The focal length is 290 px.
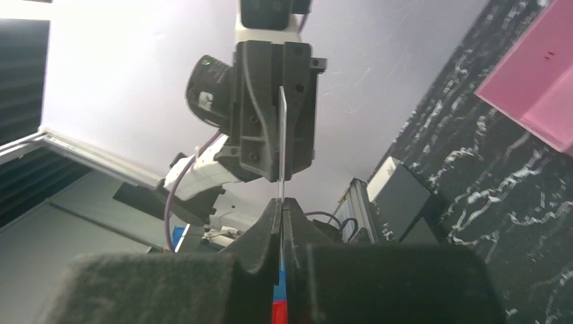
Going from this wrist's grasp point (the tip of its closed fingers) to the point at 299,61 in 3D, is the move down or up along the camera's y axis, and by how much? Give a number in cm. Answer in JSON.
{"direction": "up", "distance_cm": 9.9}

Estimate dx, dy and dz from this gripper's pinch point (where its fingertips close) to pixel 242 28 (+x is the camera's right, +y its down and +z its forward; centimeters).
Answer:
(-3.7, -13.7, 10.3)

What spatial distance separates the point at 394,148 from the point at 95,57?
0.839m

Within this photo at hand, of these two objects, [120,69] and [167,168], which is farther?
[167,168]

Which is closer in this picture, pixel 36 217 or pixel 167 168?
pixel 167 168

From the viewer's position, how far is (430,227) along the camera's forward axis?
44.1 centimetres

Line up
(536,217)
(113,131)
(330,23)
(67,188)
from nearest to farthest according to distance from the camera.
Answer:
(536,217) < (330,23) < (113,131) < (67,188)

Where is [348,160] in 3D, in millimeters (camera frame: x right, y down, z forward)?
(179, -14, 858)

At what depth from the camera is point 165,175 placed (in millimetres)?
937

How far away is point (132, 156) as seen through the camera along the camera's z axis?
3.006ft

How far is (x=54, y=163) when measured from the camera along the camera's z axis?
3.221m

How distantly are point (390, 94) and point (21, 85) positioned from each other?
10.686ft

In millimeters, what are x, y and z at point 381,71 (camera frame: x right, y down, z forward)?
(239, -236, 739)

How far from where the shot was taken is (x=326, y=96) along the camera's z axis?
782 millimetres

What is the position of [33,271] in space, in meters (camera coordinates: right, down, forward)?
(-2.358, 0.987, 2.695)

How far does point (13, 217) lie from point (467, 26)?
401.5 cm

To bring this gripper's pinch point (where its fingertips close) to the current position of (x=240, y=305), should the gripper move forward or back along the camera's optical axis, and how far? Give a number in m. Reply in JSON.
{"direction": "back", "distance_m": 0.110}

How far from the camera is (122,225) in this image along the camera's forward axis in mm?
3255

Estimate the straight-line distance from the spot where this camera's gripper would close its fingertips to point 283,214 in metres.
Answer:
0.034

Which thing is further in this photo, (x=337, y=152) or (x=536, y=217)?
(x=337, y=152)

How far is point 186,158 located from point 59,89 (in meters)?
0.624

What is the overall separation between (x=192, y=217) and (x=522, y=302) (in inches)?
19.14

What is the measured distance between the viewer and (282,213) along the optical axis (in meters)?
0.116

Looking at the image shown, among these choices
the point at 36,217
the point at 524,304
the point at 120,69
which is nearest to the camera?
the point at 524,304

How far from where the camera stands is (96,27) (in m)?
0.764

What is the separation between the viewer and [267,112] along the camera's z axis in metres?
0.203

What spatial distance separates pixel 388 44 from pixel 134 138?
765mm
